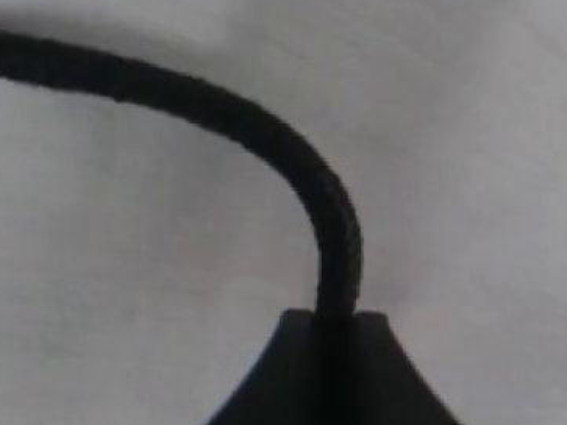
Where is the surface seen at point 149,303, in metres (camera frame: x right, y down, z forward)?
(-0.024, 0.016, 0.137)

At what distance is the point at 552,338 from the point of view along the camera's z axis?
0.516 ft

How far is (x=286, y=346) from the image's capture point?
103mm

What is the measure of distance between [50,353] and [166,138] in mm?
44

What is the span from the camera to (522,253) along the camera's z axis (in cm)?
14.8

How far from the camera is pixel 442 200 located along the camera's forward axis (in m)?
0.140

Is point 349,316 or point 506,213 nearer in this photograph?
point 349,316

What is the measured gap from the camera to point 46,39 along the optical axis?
0.374ft

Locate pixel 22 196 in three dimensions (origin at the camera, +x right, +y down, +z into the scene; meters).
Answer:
(-0.042, -0.003, 0.126)

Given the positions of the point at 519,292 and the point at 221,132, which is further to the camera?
the point at 519,292

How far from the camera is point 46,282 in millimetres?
132

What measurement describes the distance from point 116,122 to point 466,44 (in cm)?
6.0

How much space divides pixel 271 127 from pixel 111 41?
2.8 cm

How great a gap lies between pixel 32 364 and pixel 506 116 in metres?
0.094

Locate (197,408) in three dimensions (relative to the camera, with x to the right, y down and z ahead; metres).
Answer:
(-0.016, 0.037, 0.148)

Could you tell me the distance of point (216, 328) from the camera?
142 mm

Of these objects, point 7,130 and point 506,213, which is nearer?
point 7,130

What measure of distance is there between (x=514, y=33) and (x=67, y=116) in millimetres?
76

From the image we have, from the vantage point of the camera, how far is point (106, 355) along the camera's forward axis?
14.0cm

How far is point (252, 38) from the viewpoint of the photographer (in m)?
0.122
